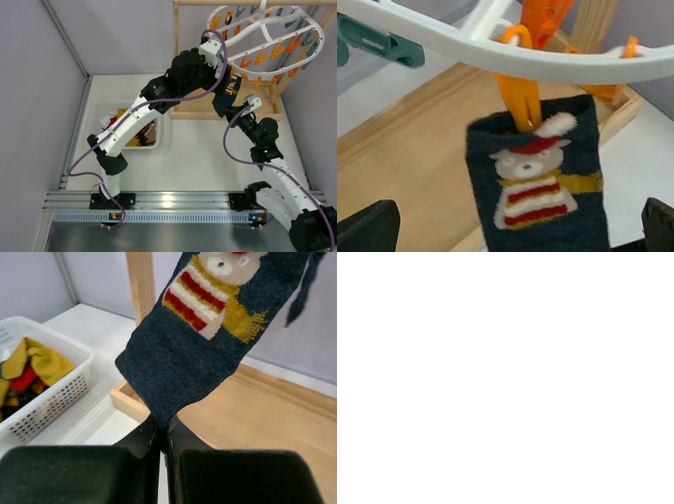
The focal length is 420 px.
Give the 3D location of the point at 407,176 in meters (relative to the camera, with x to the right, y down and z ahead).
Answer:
(-0.140, 0.073, 0.598)

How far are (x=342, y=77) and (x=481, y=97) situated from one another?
0.23 meters

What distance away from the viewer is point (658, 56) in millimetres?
162

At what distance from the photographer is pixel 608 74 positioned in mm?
160

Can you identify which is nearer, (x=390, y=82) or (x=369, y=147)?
(x=369, y=147)

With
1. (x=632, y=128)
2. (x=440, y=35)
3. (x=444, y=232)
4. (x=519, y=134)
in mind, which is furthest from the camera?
(x=632, y=128)

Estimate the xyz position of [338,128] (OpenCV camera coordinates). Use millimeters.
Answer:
(-253, 4, 641)

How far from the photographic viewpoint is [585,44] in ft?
2.05

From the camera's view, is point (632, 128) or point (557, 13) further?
point (632, 128)

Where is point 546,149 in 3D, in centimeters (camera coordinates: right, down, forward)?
(2.3, 1.4, 23.6)

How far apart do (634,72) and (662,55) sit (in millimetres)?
13

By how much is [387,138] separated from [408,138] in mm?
30

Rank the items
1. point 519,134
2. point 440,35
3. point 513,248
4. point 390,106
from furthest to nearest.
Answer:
point 390,106
point 513,248
point 519,134
point 440,35

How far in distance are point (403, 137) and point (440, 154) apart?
0.204 feet

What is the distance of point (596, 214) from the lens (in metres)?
0.26

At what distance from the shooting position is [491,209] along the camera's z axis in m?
0.25

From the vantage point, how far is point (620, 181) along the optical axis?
0.62 meters

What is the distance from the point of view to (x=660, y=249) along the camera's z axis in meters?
0.13

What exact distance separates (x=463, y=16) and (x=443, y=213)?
389 mm

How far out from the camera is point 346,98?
671 mm

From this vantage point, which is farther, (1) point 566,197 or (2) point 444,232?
(2) point 444,232

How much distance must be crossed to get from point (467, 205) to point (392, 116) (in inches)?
6.58

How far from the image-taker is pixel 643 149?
0.65 m
